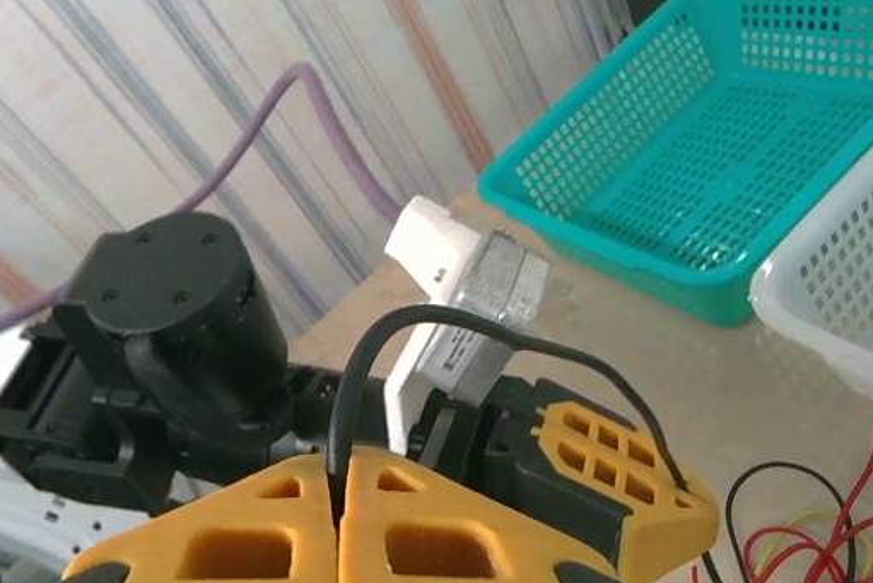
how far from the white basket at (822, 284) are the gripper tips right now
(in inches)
around 17.4 in
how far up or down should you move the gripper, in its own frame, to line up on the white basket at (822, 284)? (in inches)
5.5 in down
